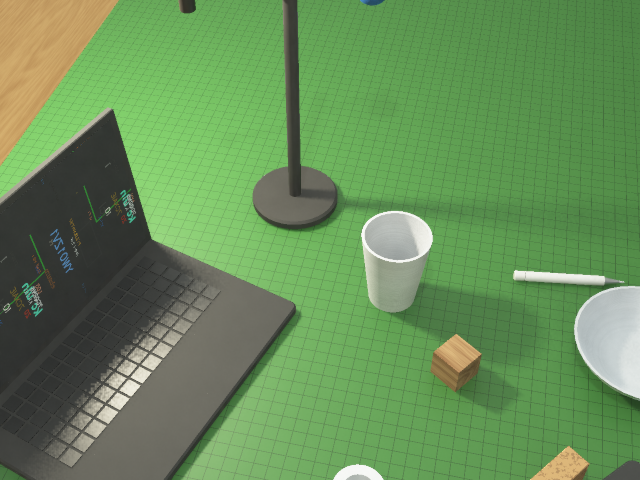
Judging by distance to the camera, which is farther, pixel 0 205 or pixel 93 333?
pixel 93 333

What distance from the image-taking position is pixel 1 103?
2261mm

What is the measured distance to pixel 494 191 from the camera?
115.9cm

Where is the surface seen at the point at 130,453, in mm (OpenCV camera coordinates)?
(-190, 214, 878)

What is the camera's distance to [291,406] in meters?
0.930

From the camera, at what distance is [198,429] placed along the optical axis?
2.942 ft

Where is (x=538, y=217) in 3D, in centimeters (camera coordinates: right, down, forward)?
(28.1, -2.9, 112.6)

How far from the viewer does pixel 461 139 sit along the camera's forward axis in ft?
4.043

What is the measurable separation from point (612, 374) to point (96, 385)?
0.558m

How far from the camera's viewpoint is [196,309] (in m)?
1.005

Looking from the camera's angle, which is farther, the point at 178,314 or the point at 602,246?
the point at 602,246

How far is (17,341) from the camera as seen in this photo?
3.031 ft

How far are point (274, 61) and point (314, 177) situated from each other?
290 millimetres

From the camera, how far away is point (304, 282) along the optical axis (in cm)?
104.9

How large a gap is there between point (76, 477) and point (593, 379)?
21.73 inches

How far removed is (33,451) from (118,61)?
688mm
